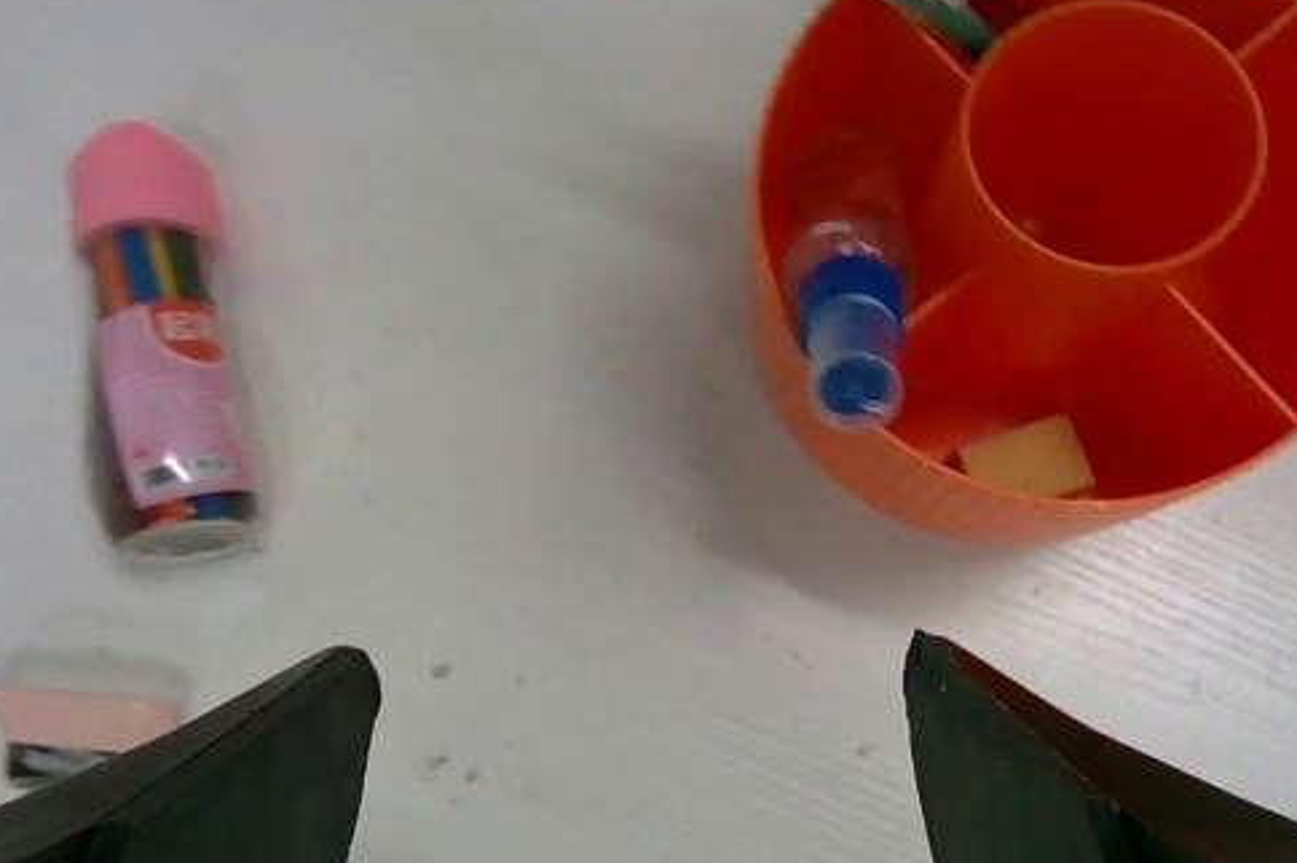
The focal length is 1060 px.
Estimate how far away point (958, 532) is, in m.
0.291
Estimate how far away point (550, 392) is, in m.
0.332
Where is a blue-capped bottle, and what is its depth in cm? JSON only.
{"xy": [845, 266], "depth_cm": 21.3}
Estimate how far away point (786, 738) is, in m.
0.311
